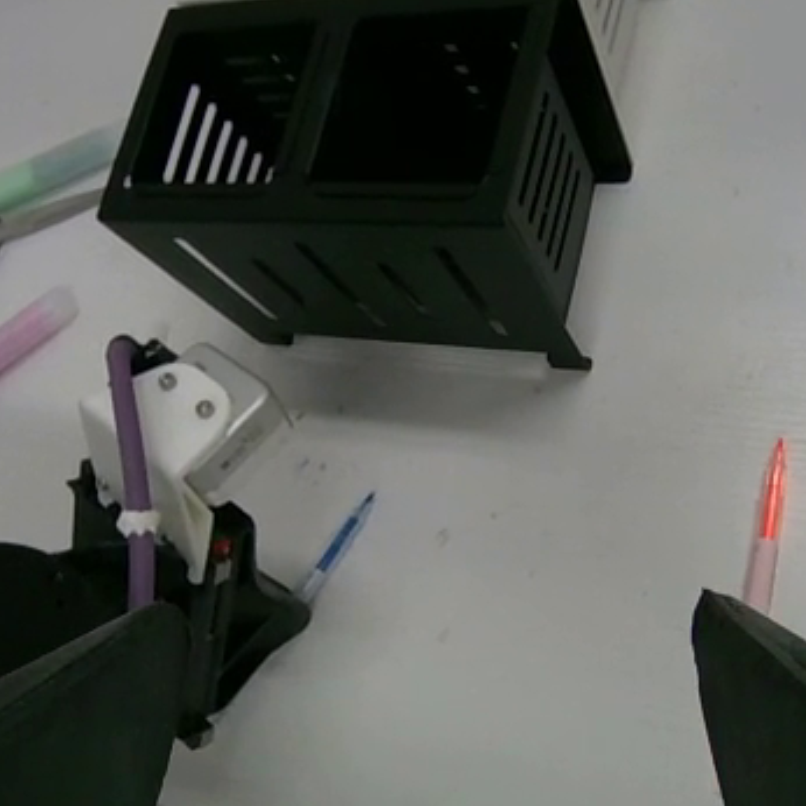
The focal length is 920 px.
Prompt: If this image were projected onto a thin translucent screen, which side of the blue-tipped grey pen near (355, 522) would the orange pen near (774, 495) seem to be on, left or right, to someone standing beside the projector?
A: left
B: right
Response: B: right

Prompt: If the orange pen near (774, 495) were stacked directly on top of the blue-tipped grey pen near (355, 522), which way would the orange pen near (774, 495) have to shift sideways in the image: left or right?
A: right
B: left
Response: B: left

